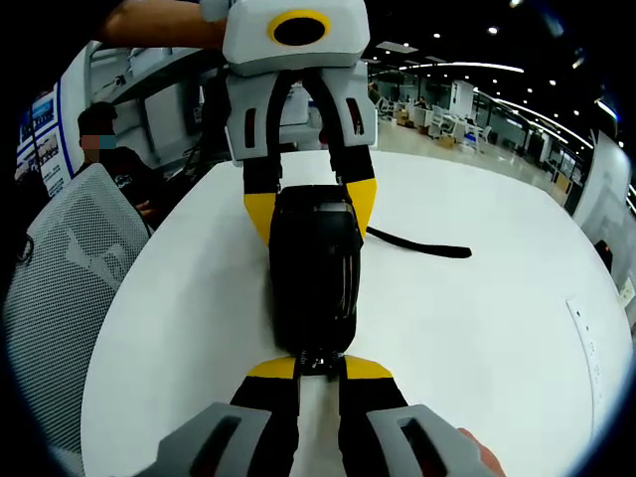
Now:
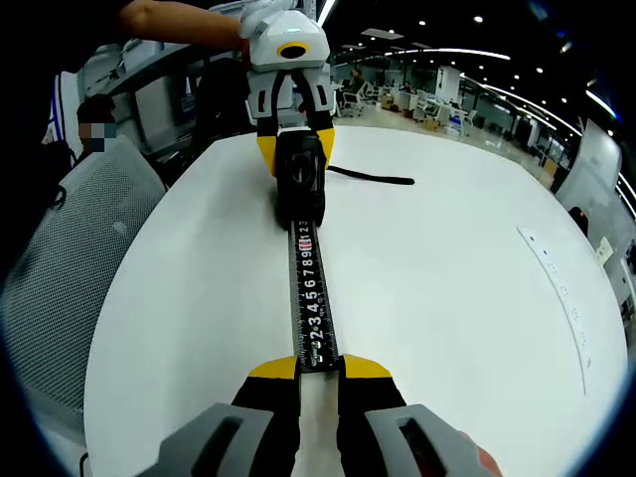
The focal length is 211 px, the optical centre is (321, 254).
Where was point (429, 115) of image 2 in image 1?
[445, 132]
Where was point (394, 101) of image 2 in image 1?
[409, 117]
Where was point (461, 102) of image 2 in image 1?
[475, 118]
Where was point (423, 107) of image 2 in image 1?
[439, 124]
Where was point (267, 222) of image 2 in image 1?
[269, 333]
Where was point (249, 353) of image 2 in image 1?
out of view
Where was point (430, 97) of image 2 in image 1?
[446, 113]
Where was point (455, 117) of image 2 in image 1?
[470, 134]
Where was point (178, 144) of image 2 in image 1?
[185, 158]
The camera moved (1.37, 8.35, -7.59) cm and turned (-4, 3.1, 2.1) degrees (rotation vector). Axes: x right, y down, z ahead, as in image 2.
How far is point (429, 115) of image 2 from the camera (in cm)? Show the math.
In image 1: (445, 132)
Lens distortion: too large to triangulate
Depth ~ 326.4 cm
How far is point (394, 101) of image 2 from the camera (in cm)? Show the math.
In image 1: (409, 117)
Lens distortion: too large to triangulate
Depth ~ 383.6 cm
